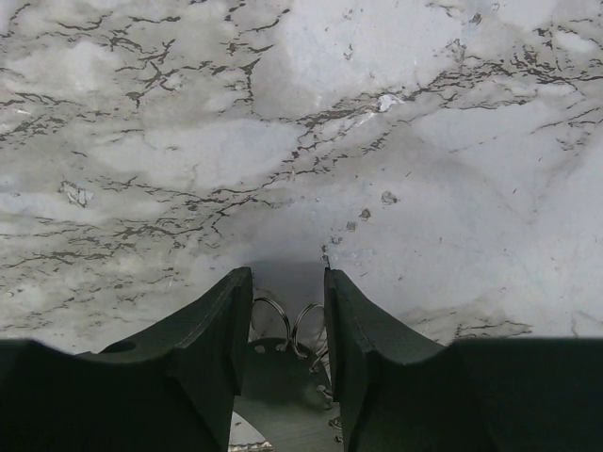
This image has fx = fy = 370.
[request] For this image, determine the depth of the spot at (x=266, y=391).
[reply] 164mm
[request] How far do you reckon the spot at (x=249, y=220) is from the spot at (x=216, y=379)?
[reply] 71mm
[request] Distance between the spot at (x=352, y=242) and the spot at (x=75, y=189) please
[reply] 110mm
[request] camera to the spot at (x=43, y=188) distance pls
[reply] 136mm
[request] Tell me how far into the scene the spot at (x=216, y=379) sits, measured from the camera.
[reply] 90mm
